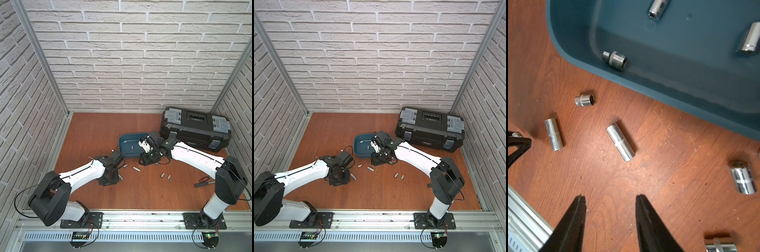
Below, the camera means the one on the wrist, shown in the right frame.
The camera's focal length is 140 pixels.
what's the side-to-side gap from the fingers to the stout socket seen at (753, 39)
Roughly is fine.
right by 12 centimetres

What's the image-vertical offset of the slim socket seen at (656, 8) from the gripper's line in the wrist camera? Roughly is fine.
up by 12 centimetres

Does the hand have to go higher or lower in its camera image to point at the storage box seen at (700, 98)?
up

